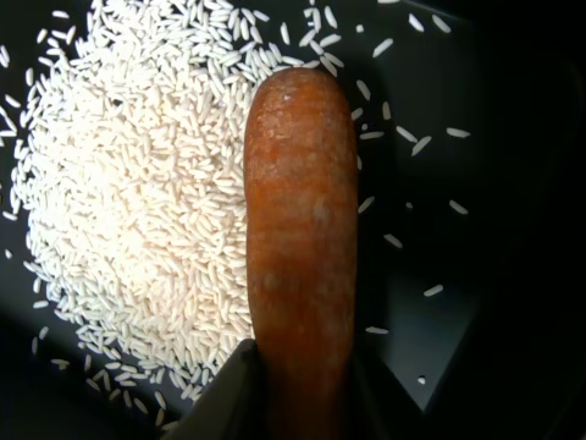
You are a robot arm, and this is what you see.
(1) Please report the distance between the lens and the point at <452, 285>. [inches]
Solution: 4.6 in
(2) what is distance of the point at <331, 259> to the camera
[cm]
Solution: 7.6 cm
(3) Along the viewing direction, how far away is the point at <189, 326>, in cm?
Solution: 13.8 cm
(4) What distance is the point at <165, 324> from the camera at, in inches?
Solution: 5.5 in
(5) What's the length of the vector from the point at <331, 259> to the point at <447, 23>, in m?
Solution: 0.083 m
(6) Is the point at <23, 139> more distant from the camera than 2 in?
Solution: yes
